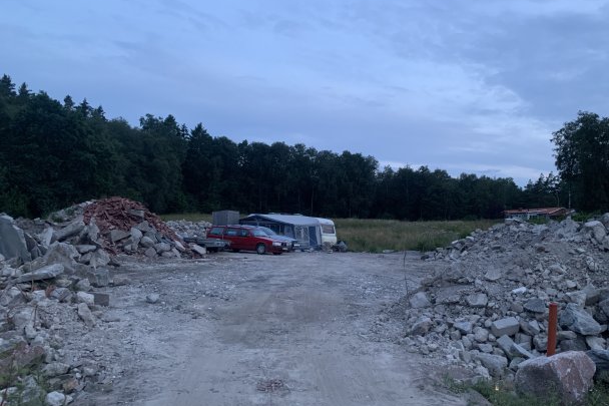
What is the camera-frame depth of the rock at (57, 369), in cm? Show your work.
Opposite edges: (42, 372), (69, 366)
Actual span across the line of sight ≈ 36.8 cm
Apparent span = sqrt((69 - 42)^2 + (372 - 366)^2) = 28 px
Focal length ≈ 570 px
Depth = focal length * actual span / apparent span = 570 * 36.8 / 28 = 749.1 cm
